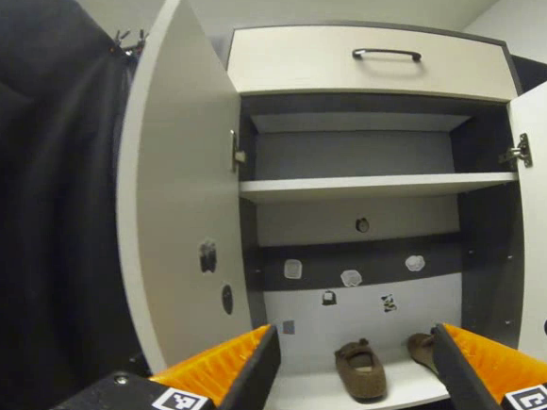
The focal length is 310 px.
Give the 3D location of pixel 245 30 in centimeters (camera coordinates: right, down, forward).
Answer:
(-6.6, -32.0, 42.2)

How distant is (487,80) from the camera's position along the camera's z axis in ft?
1.270

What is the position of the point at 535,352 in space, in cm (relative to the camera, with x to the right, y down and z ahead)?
(42.0, 31.0, 31.1)

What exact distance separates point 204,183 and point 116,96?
70.8cm

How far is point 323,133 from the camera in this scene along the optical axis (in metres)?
0.642

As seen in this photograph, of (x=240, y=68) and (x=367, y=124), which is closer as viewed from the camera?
(x=240, y=68)

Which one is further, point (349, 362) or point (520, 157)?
point (349, 362)

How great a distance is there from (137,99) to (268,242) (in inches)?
20.53

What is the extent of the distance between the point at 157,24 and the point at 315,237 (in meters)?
0.561

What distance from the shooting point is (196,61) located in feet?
0.829

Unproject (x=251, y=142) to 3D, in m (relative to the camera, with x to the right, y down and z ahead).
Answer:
(-0.047, -0.135, 0.576)

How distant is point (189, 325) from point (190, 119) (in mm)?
193

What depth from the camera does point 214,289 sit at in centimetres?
29.0

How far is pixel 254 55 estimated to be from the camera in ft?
1.371

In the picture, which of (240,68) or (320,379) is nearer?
(240,68)

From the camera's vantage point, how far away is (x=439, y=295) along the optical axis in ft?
2.050

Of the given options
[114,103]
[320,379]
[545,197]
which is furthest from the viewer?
[114,103]

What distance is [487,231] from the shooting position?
1.644 ft

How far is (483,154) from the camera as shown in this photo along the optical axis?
19.53 inches

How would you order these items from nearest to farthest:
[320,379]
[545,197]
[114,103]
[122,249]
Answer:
[122,249], [545,197], [320,379], [114,103]

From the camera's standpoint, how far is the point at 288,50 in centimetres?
41.7

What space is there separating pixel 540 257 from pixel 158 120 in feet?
1.778

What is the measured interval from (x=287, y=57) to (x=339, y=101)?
0.394ft
